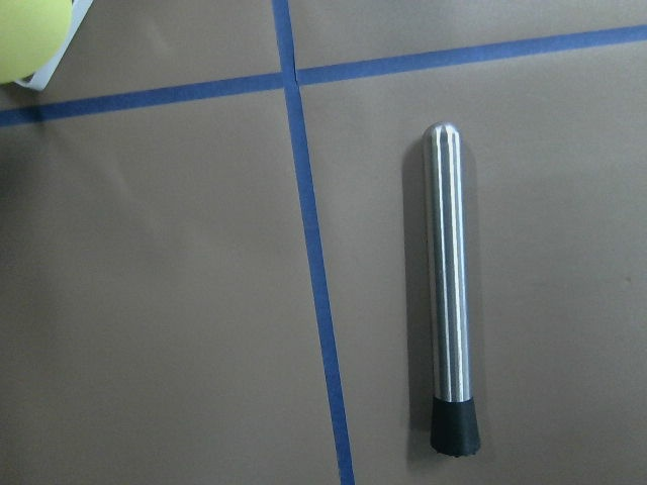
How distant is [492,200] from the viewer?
1.007 ft

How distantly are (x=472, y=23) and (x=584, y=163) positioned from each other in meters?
0.115

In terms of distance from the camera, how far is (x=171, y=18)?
0.286 metres

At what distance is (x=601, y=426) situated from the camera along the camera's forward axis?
1.079 feet

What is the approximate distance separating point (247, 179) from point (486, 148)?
155 millimetres

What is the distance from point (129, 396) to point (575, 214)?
0.320 metres

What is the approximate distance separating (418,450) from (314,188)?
0.194 meters

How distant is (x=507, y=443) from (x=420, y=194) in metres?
0.185

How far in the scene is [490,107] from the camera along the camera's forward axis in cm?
30.0

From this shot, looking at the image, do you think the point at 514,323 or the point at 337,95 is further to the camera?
the point at 514,323

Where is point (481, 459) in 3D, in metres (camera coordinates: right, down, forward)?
(0.110, 0.150, 0.329)

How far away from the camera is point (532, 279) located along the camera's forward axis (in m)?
0.314

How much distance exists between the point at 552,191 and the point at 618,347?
119mm

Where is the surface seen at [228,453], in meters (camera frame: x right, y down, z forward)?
(-0.065, 0.142, 0.322)

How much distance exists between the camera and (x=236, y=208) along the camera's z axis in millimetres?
302

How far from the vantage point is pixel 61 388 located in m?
0.312

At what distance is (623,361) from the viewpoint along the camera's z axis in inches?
12.73

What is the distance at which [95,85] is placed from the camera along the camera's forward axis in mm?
289

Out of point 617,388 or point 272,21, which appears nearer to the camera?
point 272,21

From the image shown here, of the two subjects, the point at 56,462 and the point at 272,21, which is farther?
the point at 56,462

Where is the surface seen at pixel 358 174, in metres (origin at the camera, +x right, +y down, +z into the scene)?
(0.022, -0.046, 0.302)
